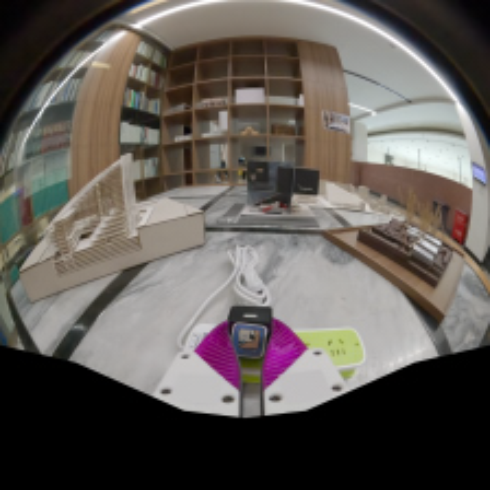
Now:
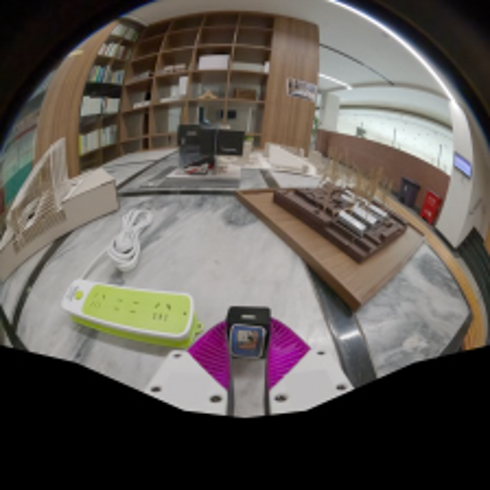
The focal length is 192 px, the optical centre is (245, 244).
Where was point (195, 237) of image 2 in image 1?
[311, 276]
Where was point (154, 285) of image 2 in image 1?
[297, 325]
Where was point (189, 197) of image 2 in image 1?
[279, 236]
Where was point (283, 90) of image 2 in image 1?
[319, 124]
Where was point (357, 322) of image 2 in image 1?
[443, 331]
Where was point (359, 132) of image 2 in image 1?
[388, 159]
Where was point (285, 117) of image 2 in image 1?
[325, 151]
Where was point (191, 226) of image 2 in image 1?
[301, 265]
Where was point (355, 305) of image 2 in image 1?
[440, 317]
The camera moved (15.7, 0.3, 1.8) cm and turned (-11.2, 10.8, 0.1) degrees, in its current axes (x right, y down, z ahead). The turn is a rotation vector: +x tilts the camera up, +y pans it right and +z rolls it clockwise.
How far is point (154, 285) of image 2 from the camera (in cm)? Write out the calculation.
In image 1: (297, 325)
Lens distortion: too large to triangulate
Depth by eye ≈ 25.3 cm
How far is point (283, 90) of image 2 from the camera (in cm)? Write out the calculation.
In image 1: (319, 124)
Lens distortion: too large to triangulate
Depth by eye ≈ 202.0 cm
